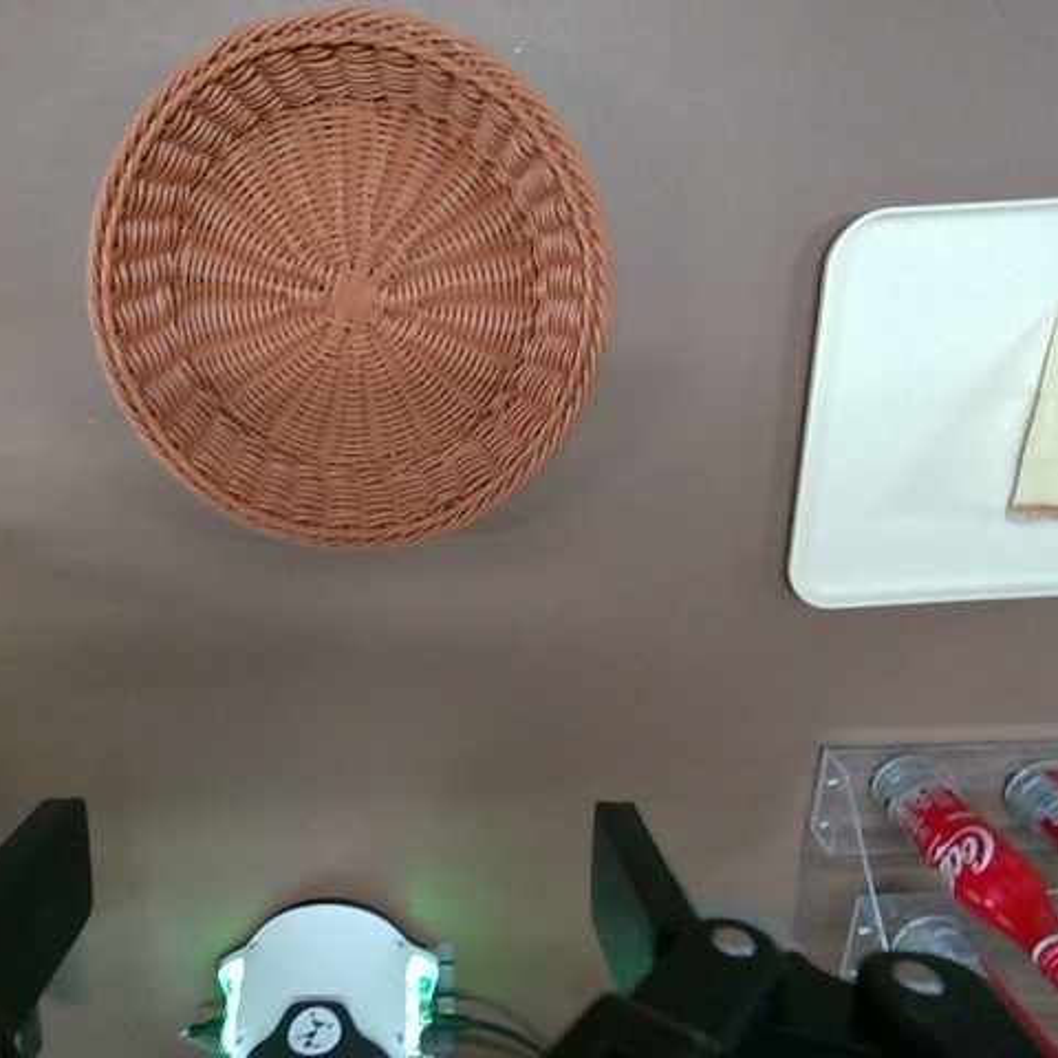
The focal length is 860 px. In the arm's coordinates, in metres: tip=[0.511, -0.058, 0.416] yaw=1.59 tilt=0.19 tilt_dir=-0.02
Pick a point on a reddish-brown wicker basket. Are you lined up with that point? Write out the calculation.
Reddish-brown wicker basket: at (349, 274)
Spot straight below the gripper: (391, 399)
Error right in the picture ≈ -0.023 m
Error up in the picture ≈ 0.076 m
Picture right, in the arm's axes = (cos(yaw), sin(yaw)) = (cos(1.59), sin(1.59)) = (-0.019, 1.000)
Picture up, in the arm's axes = (-sin(yaw), cos(yaw)) = (-1.000, -0.019)
Move = error right × picture right + error up × picture up = -0.023 × (-0.019, 1.000) + 0.076 × (-1.000, -0.019) = (-0.076, -0.024) m
New position = tip + move = (0.511, -0.058) + (-0.076, -0.024) = (0.435, -0.082) m
Distance to move = √((-0.076)² + (-0.024)²) = 0.080 m
Lined up (within 0.02 m)? 0.080 ≥ 0.02, so no
